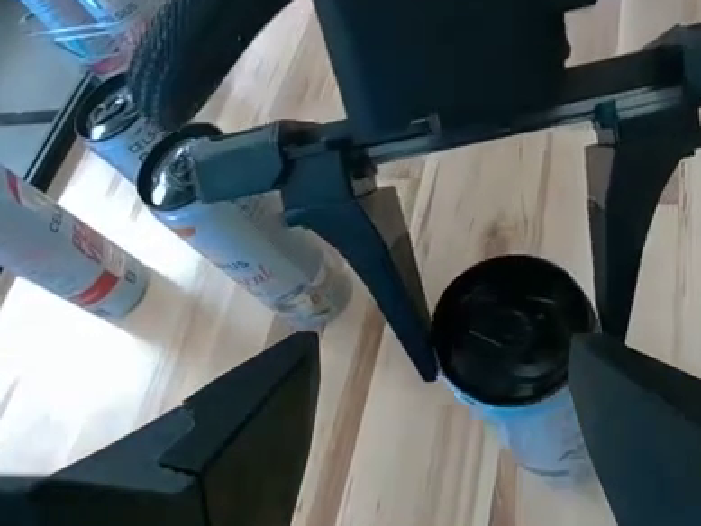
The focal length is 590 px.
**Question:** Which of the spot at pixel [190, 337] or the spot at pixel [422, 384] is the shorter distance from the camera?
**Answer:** That would be the spot at pixel [422, 384].

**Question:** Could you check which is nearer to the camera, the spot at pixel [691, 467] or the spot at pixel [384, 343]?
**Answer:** That's the spot at pixel [691, 467].

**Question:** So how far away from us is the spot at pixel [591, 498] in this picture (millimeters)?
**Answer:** It's roughly 294 mm from the lens.

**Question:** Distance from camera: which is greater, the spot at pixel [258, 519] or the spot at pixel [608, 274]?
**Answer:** The spot at pixel [608, 274] is the more distant one.

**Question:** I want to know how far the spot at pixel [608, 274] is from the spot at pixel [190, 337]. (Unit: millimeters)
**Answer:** About 348 mm, straight-line.

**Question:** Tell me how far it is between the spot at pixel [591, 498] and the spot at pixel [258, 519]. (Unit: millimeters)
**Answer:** approx 274 mm

